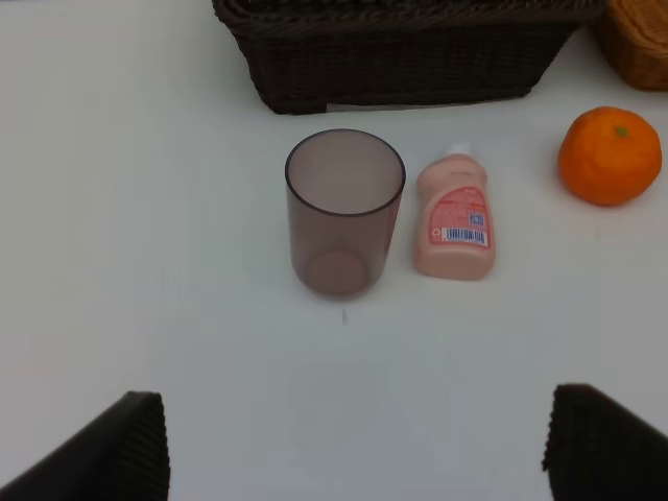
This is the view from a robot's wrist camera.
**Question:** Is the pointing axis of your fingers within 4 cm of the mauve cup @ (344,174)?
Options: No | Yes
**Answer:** Yes

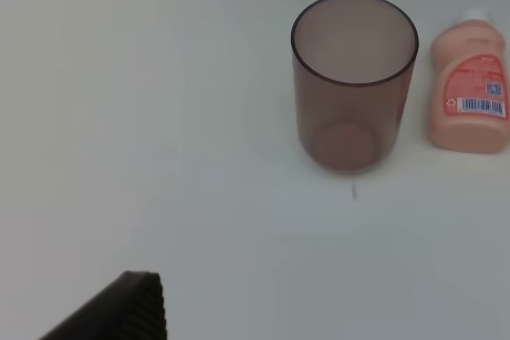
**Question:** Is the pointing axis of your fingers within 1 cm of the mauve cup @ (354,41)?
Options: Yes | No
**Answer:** No

